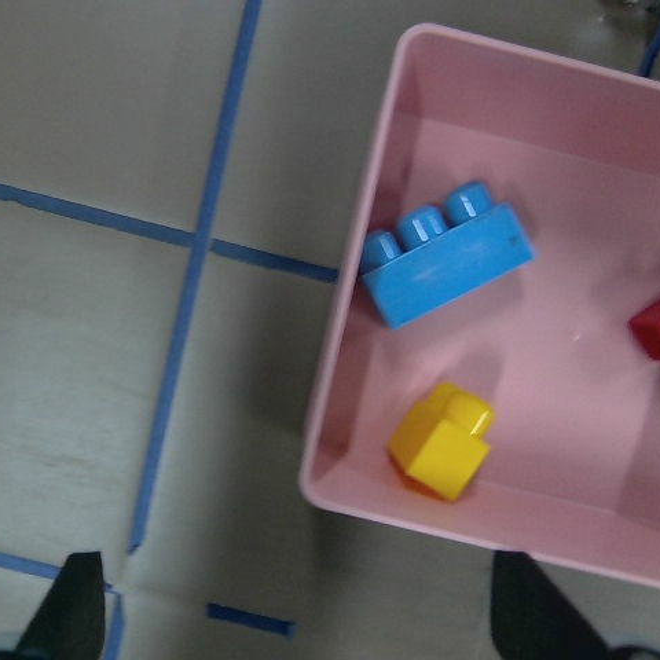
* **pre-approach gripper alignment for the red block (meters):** 0.234 right, 0.035 up
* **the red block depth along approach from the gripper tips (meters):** 0.236
